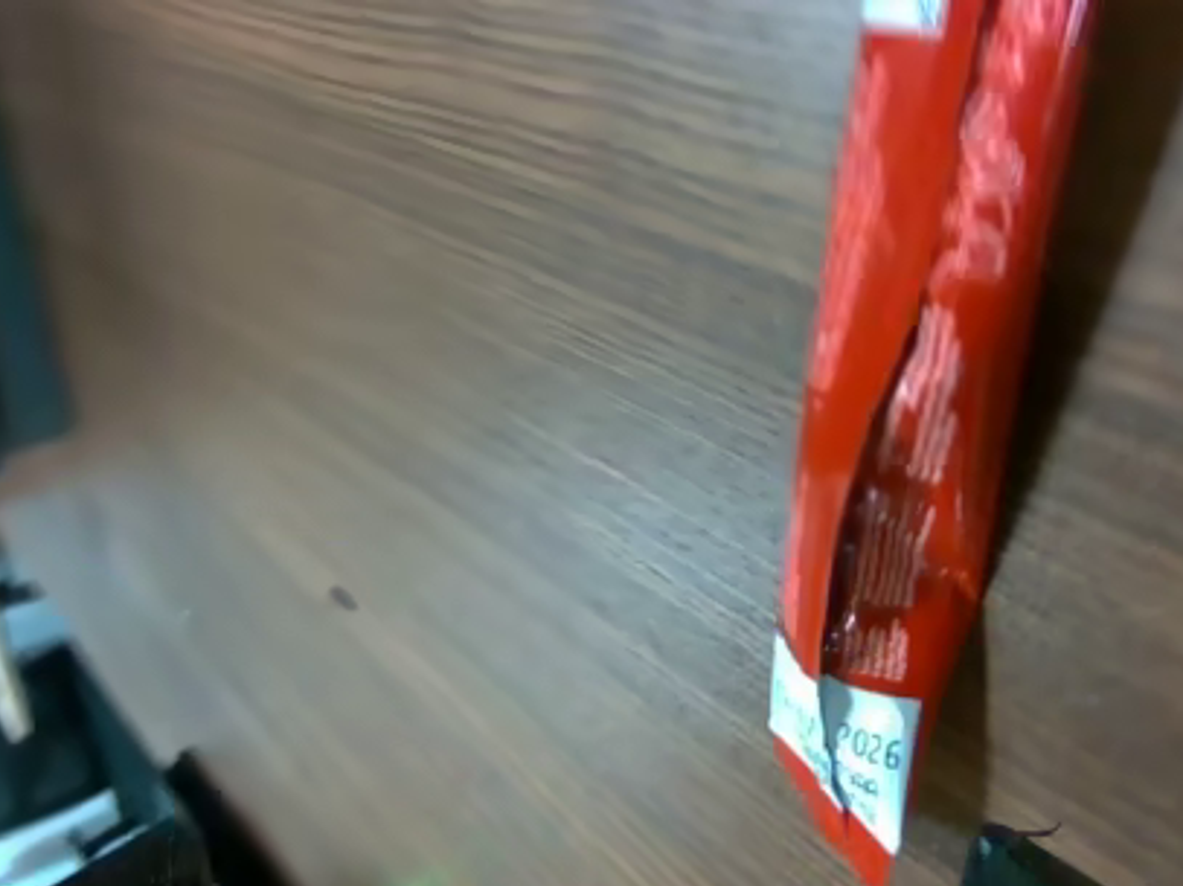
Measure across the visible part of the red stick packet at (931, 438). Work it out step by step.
Physical size: about 2.4 cm
Endpoints: (804, 414), (1007, 453)
Size in the image = sqrt((1007 - 804)^2 + (453 - 414)^2) = 207 px
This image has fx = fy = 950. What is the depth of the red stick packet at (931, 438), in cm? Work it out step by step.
Distance from the camera = focal length * physical size / size in the image = 950 * 2.4 / 207 = 11.0 cm
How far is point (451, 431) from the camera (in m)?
0.208
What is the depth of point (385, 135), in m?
0.192
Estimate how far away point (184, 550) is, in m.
0.384
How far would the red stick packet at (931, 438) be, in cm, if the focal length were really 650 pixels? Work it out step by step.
Distance from the camera = focal length * physical size / size in the image = 650 * 2.4 / 207 = 7.5 cm
